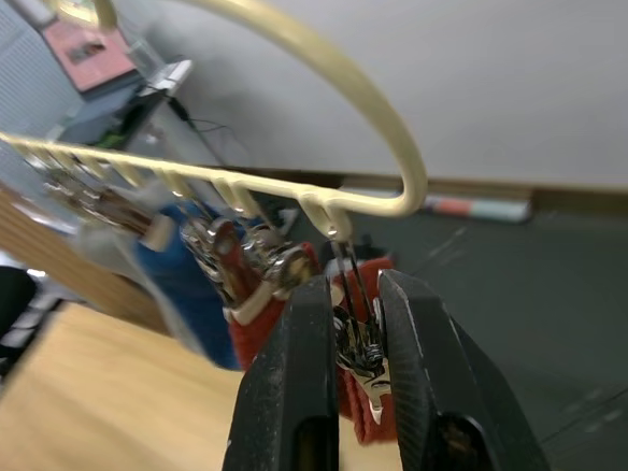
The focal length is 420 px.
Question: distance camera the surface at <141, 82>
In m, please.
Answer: around 1.042 m

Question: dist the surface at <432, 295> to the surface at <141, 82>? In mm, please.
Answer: around 1133 mm

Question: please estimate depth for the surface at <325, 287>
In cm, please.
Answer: around 8.7 cm

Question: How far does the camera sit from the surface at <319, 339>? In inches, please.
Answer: around 2.8 in

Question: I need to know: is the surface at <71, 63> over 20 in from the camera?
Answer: yes

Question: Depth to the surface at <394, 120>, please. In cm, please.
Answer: around 8.5 cm

